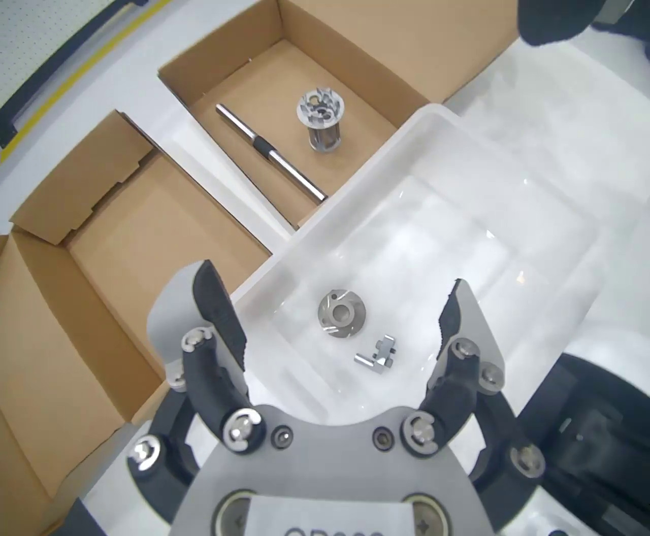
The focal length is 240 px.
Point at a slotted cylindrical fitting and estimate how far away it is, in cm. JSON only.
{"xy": [321, 106], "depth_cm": 28.0}
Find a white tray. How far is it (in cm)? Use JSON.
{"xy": [439, 207], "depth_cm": 30.3}
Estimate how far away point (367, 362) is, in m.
0.27
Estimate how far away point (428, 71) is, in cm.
26.1
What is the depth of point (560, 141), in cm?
30.8
